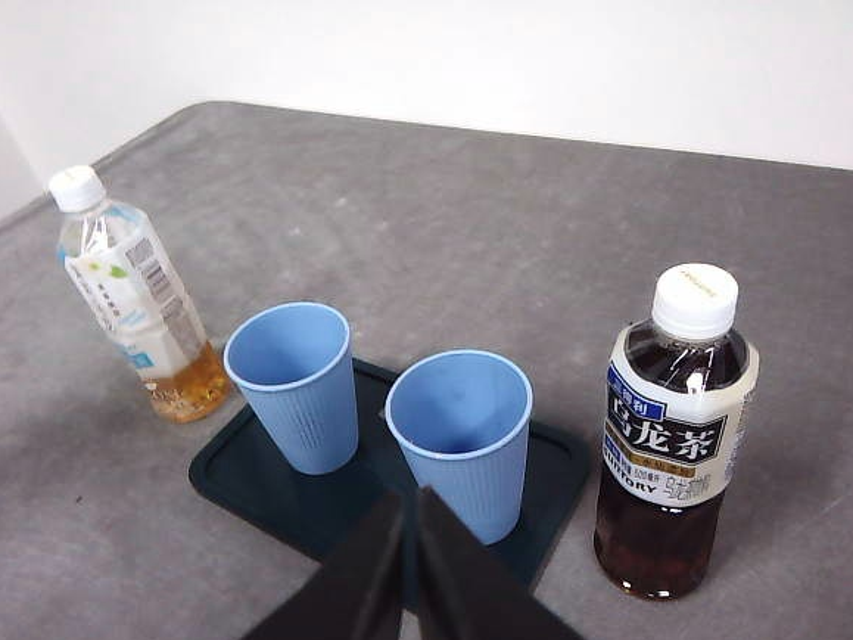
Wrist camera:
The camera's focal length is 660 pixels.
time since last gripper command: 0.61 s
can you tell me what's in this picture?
a gripper is reaching toward two blue cups on a dark tray, with a drink bottle on either side, all on a grey surface.
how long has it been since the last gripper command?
0.61 s
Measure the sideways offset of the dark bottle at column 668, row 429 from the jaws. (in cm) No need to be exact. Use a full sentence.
Measured sideways from the fingers, the position of the dark bottle at column 668, row 429 is 11 cm right.
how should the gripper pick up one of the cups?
gently by the sides, without squeezing hard
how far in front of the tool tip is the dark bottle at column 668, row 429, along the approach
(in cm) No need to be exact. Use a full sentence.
Along the gripper's pointing direction, the dark bottle at column 668, row 429 lies ahead of the fingertips by 14 cm.
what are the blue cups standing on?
the two blue cups are standing on a dark tray.
